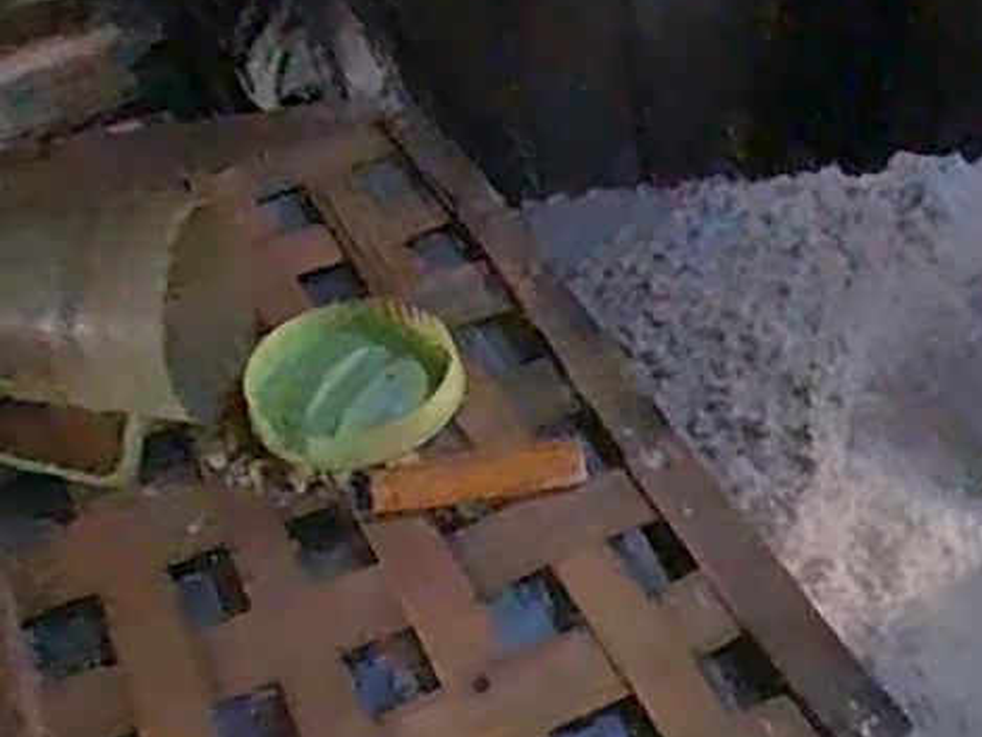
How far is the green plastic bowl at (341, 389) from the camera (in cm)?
64.8
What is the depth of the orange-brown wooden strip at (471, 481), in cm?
61.4
